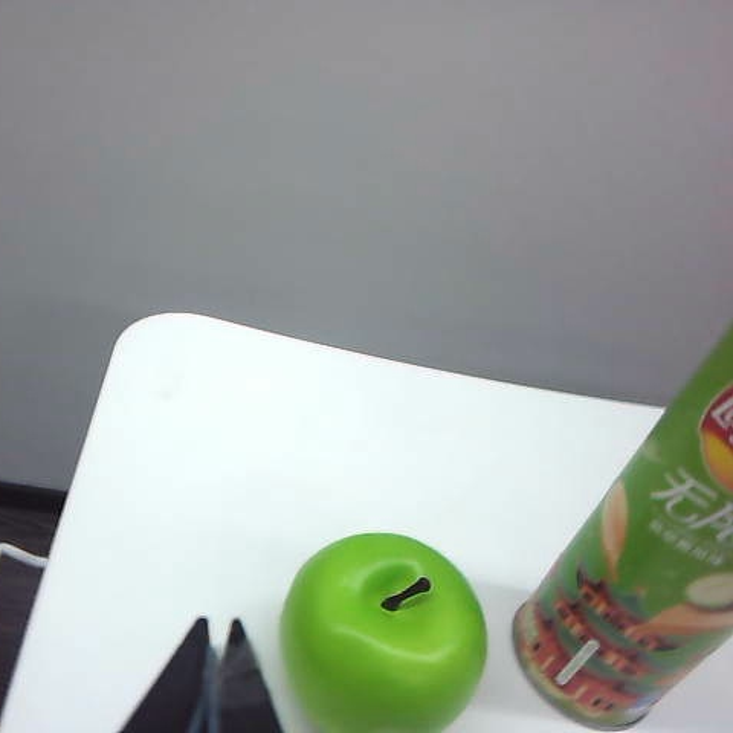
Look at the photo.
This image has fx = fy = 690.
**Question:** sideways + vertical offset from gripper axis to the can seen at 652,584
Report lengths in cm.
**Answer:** Right 14.2 centimeters and down 11.1 centimeters

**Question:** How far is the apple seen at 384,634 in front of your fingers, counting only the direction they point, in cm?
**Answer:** 10.7 centimeters

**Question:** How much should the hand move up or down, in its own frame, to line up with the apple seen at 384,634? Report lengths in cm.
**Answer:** Down 12.4 centimeters

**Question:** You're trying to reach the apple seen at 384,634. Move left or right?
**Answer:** Right

